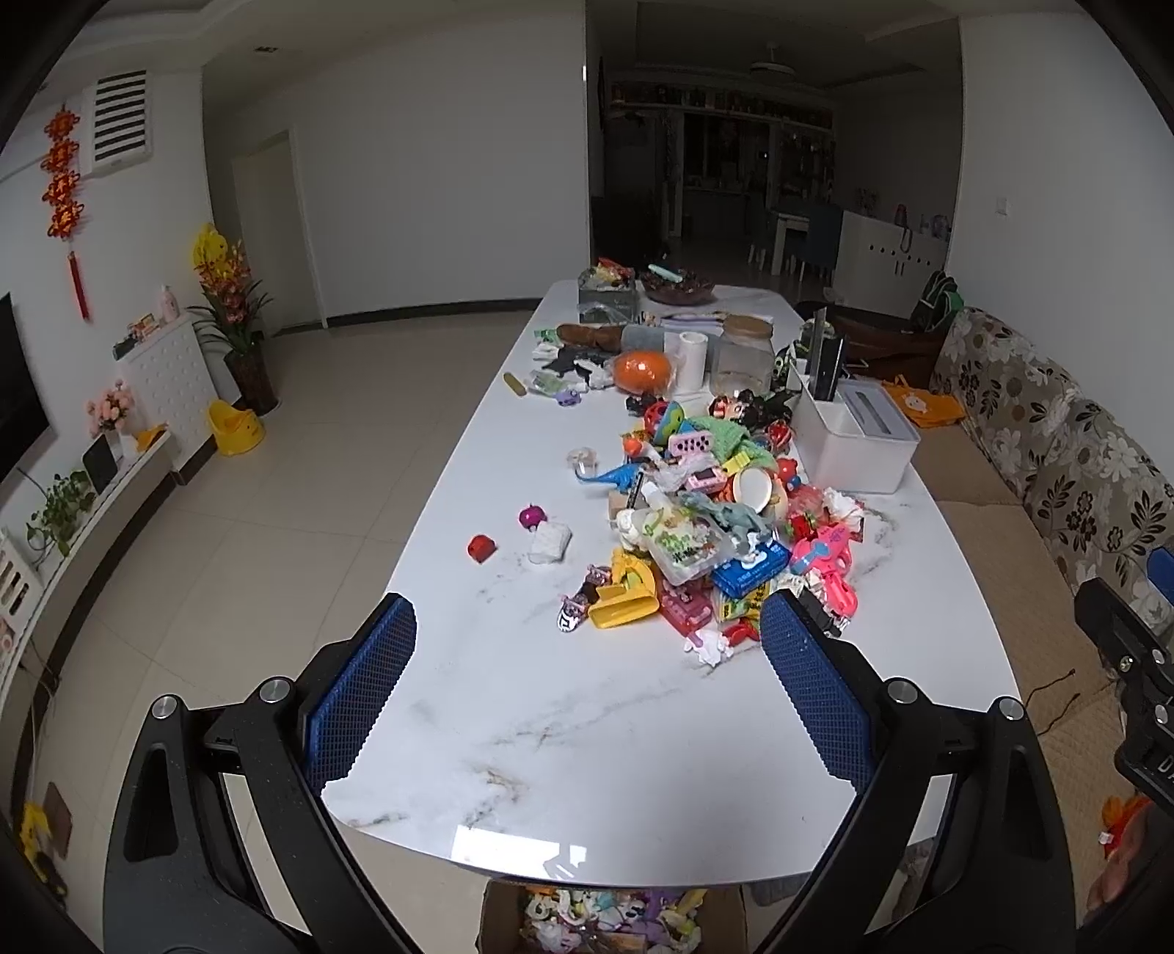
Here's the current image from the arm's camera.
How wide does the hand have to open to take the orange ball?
Approx. 11 cm.
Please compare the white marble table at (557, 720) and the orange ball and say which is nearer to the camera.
The white marble table.
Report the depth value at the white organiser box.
Approx. 54 cm.
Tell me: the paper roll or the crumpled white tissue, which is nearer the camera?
The crumpled white tissue.
